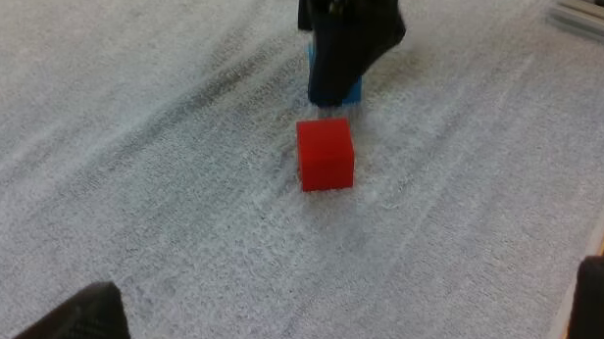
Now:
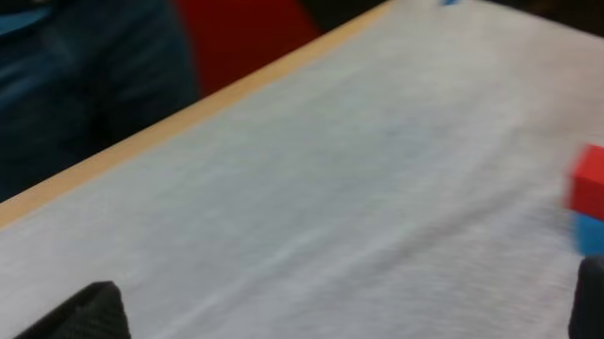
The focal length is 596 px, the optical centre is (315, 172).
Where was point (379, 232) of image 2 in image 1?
[125, 116]
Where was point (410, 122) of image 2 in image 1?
[148, 4]
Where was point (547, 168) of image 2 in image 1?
[284, 35]
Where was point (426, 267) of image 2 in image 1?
[175, 143]
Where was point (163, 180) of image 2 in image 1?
out of view
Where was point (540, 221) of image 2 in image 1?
[280, 84]
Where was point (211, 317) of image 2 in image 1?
out of view
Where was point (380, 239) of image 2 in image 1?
[127, 123]
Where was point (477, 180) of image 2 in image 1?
[220, 54]
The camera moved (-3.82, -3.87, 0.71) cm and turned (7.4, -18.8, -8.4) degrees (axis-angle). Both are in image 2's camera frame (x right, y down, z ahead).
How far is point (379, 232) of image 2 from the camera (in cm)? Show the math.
In image 1: (125, 116)
Lens distortion: small
Corrected for the turn = (125, 116) rotated by (-7.4, 18.8, 8.4) degrees = (331, 183)
Disparity in y = 183 - 232 = -49 px
Pixels from centre = 183 - 172 = 11 px
Depth = (focal length · move down - pixels from centre · move ahead) / disparity = (596 · (-3.87) - 11 · 0.71) / (-49) = (-2306.52 - 7.81) / (-49) = -2314.33 / (-49) = 47.2 cm
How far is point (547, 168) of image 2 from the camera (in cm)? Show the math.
In image 1: (284, 35)
Lens distortion: small
Corrected for the turn = (284, 35) rotated by (-7.4, 18.8, 8.4) degrees = (498, 122)
Disparity in x = 498 - 547 = -49 px
Pixels from centre = 498 - 315 = 183 px
Depth = (focal length · move right - pixels from centre · move ahead) / disparity = (596 · (-3.82) - 183 · 0.71) / (-49) = (-2276.72 - 129.93) / (-49) = -2406.65 / (-49) = 49.1 cm
